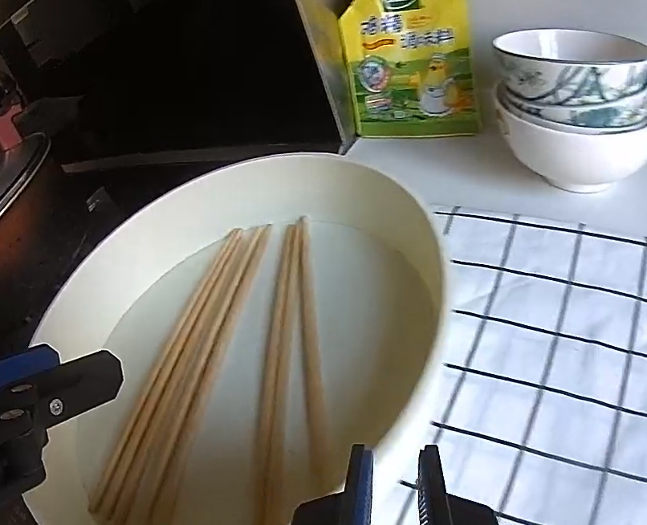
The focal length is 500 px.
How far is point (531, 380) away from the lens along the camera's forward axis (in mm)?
261

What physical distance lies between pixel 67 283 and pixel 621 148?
412mm

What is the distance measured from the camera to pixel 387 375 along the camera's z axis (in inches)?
10.53

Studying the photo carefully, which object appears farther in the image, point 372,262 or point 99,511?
point 372,262

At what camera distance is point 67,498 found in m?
0.252

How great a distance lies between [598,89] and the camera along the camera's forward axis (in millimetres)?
270

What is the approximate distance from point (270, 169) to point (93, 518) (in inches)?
10.61

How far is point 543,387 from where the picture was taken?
0.255 m

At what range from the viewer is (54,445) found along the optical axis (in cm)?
28.4

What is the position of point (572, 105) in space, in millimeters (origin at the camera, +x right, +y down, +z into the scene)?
(159, -111, 287)

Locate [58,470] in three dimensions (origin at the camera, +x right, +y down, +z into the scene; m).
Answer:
(-0.179, 0.124, 0.269)

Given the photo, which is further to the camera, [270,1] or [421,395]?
[270,1]

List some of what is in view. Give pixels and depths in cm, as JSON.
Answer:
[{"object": "black grid", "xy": [630, 365], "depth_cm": 24.4}]

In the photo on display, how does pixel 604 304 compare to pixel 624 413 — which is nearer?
pixel 624 413

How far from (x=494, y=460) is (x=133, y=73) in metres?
0.567

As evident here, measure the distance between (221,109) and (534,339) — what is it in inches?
16.26

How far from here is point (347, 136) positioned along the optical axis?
1.630 ft

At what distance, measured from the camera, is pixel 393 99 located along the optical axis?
0.467m
